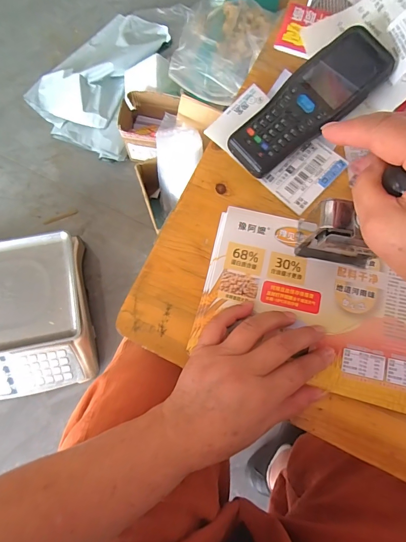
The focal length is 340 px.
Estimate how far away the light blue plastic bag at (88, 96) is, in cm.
91.7
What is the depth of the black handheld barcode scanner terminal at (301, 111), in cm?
33.7
